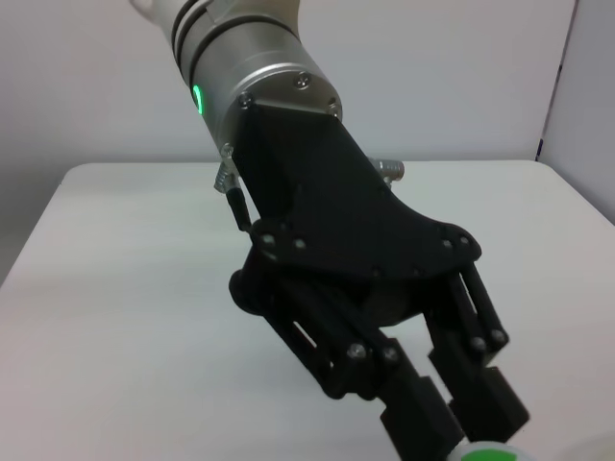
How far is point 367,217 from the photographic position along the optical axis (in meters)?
0.21

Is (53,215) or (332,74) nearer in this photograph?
(53,215)

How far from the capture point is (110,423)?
1.232 ft

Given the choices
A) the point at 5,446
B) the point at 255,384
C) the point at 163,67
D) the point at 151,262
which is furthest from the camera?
the point at 163,67

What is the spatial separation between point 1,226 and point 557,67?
722mm

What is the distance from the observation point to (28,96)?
2.159ft

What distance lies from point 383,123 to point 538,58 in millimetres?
202

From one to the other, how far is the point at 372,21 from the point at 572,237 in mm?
324

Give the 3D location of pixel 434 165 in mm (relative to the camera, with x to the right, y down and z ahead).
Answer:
(156, -85, 752)

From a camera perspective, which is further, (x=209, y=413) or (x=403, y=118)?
(x=403, y=118)

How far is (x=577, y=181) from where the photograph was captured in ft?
2.37

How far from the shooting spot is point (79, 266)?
521 millimetres

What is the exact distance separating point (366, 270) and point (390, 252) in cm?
1.6

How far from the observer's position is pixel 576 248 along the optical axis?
1.937 feet

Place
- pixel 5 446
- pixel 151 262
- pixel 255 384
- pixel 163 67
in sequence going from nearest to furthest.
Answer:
pixel 5 446
pixel 255 384
pixel 151 262
pixel 163 67

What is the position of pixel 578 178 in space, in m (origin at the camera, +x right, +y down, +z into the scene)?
(0.324, -0.066, 0.718)

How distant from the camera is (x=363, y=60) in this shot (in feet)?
2.27

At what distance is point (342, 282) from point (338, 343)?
0.02 m

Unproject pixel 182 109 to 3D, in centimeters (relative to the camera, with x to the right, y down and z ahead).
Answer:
(-15.6, -14.6, 69.2)

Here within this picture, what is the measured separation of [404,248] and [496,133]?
615mm

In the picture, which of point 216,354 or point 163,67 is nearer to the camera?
point 216,354

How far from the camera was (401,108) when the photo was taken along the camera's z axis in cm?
73.0

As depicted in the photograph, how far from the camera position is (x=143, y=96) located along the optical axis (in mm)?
678
